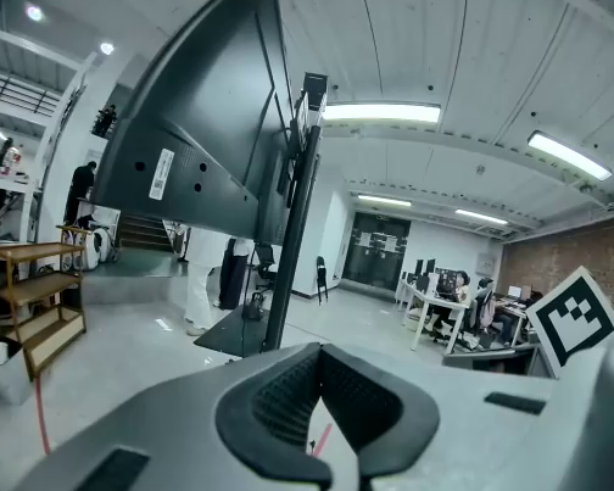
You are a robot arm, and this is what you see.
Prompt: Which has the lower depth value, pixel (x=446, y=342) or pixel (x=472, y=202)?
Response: pixel (x=446, y=342)

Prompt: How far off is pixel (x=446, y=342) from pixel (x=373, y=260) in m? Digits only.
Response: 2.89

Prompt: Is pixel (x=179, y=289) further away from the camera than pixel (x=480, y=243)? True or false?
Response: False.

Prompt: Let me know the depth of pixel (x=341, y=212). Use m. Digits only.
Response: 4.62

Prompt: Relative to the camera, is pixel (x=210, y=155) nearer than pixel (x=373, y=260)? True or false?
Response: True.

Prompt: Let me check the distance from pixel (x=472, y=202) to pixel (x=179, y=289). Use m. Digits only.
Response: 5.88

